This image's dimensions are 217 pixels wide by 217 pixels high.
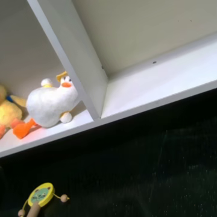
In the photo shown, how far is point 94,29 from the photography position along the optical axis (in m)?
0.44

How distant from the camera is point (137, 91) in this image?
353mm

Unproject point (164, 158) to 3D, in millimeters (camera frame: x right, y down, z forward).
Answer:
(88, 80, 315)

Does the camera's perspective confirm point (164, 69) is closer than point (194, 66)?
No

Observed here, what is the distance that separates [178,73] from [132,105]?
0.10 meters

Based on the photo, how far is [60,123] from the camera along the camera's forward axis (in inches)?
14.56

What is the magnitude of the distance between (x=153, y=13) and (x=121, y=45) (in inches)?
3.63

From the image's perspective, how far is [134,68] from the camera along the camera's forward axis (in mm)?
454

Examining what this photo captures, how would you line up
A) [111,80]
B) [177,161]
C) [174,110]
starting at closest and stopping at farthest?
[177,161], [174,110], [111,80]

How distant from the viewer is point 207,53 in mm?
361

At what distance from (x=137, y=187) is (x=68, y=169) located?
0.524 ft

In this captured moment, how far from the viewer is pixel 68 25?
33.2 cm

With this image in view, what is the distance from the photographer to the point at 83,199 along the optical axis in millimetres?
310

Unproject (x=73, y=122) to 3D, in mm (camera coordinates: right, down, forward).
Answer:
(-62, 25, 350)

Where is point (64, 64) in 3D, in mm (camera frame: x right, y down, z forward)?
(-64, -63, 282)

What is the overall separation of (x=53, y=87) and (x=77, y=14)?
17.4 cm

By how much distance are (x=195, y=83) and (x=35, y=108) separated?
0.27m

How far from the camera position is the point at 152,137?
37.0 cm

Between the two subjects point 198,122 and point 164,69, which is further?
point 164,69

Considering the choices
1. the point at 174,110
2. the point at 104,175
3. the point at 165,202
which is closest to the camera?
the point at 165,202

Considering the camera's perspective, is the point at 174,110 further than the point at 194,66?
Yes

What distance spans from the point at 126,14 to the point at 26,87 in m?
0.29

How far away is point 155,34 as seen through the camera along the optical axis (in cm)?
44.0
